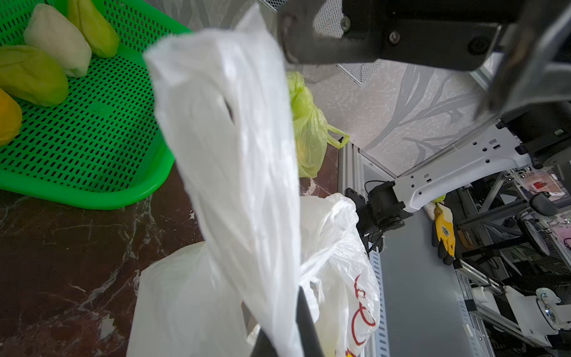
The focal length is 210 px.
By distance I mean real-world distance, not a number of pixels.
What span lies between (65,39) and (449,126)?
35.74 inches

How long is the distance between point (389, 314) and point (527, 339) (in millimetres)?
686

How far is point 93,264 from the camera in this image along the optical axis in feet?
0.874

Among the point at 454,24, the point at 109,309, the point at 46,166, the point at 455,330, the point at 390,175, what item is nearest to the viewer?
the point at 454,24

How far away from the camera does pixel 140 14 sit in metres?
0.399

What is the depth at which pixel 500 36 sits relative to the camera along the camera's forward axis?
89 mm

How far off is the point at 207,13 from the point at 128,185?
49.1cm

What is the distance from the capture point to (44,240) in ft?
0.836

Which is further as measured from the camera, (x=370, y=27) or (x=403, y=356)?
(x=403, y=356)

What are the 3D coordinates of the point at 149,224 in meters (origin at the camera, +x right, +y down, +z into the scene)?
(-0.202, 0.064, 0.319)

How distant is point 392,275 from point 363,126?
1.426 feet

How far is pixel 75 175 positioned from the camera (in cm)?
29.5

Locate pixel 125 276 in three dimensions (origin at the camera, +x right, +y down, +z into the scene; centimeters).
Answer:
(-20.7, 11.8, 27.7)

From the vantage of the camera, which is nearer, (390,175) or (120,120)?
(120,120)

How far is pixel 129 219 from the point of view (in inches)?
12.12

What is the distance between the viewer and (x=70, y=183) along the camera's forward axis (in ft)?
0.947

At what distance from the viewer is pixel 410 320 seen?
501 millimetres

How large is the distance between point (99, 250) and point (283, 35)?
1.128 ft

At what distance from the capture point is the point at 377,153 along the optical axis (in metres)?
0.778

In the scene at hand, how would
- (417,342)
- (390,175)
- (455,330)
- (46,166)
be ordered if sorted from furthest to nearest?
(390,175) → (455,330) → (417,342) → (46,166)

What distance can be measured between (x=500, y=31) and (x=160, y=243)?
1.263ft

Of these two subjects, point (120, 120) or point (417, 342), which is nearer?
point (120, 120)

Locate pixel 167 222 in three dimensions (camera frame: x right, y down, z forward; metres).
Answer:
(-0.183, 0.064, 0.332)
